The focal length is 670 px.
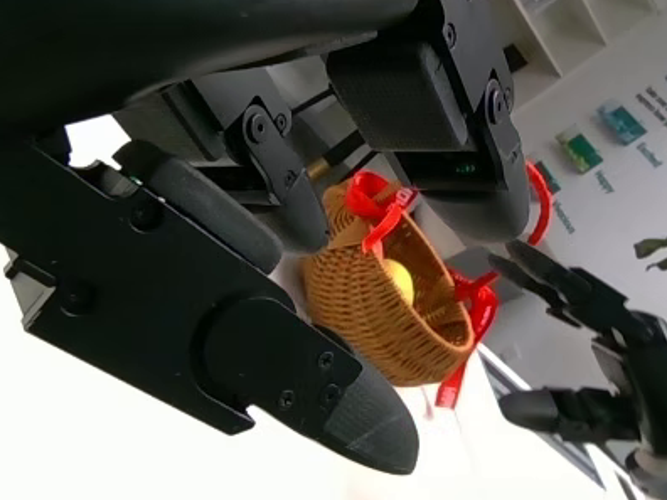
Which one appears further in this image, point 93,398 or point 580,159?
point 580,159

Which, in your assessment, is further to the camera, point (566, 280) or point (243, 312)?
point (566, 280)

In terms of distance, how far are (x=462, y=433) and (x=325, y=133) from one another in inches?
125.67

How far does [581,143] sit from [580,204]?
400 millimetres

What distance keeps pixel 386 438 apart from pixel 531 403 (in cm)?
32.9

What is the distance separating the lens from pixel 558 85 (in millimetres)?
3840

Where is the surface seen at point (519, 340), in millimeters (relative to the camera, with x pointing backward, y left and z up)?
(-3153, -888, -434)

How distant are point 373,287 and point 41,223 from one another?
37.5 centimetres

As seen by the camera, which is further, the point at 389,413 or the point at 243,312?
the point at 389,413

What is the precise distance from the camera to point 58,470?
0.951ft

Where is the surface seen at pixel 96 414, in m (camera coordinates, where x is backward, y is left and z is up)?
(-0.323, 0.106, -0.074)

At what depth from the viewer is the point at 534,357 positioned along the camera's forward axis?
3052 millimetres

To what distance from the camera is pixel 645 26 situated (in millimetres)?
3609

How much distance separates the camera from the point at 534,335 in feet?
10.193

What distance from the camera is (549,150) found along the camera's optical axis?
362.8 centimetres

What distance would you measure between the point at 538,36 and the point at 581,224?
4.047ft

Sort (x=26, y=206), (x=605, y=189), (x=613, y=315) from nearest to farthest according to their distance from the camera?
(x=26, y=206) → (x=613, y=315) → (x=605, y=189)

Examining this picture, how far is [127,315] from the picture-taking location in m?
0.093

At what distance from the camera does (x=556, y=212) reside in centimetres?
339.1

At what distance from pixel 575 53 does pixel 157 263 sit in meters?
4.211

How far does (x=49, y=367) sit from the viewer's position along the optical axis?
31.7 centimetres

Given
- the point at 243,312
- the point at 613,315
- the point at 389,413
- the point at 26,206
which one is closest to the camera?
the point at 26,206

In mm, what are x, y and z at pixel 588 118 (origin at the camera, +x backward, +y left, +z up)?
(-3558, -1424, 731)
